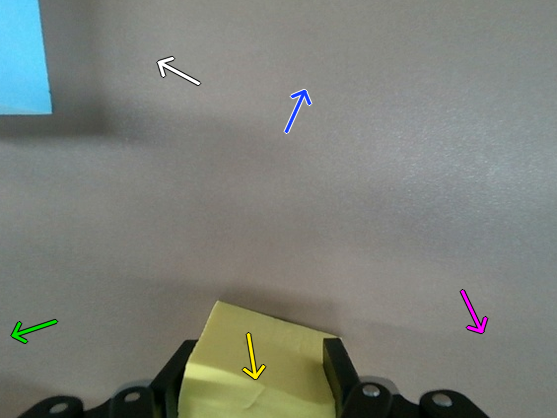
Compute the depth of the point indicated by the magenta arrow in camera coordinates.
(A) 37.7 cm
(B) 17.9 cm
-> (B) 17.9 cm
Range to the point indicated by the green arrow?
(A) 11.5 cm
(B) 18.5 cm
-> (B) 18.5 cm
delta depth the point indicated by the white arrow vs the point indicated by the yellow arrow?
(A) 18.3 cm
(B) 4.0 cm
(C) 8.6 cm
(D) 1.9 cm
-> (B) 4.0 cm
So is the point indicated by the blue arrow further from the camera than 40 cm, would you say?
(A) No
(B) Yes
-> (A) No
